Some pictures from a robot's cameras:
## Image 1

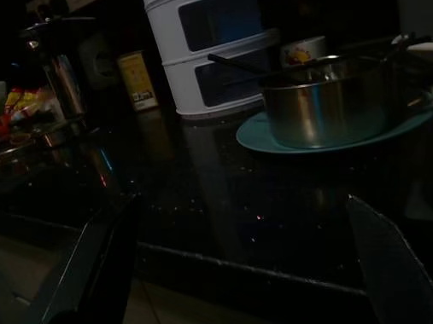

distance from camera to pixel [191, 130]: 55 centimetres
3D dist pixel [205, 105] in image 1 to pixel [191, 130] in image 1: 7 centimetres
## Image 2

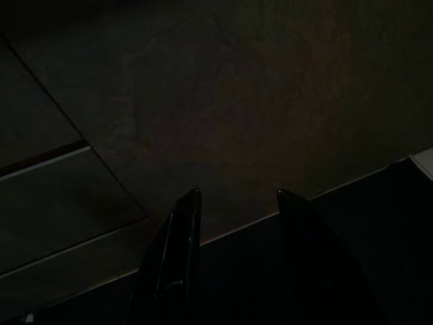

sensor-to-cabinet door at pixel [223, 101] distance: 39 centimetres
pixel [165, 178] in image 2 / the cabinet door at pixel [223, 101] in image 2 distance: 18 centimetres
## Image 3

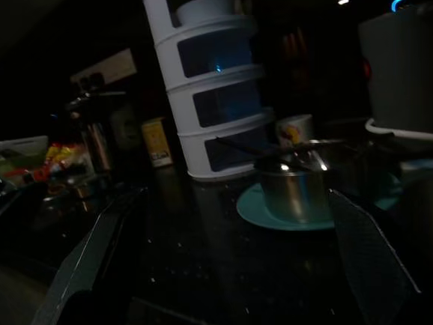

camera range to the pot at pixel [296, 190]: 37 centimetres
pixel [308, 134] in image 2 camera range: 54 centimetres
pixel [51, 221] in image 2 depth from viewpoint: 47 centimetres
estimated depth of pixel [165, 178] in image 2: 49 centimetres
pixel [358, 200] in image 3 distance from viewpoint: 9 centimetres
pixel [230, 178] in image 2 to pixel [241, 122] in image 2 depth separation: 13 centimetres
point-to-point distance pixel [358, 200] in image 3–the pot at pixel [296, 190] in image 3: 28 centimetres
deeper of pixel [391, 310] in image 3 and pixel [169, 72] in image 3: pixel [169, 72] in image 3
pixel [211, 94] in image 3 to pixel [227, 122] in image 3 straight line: 8 centimetres
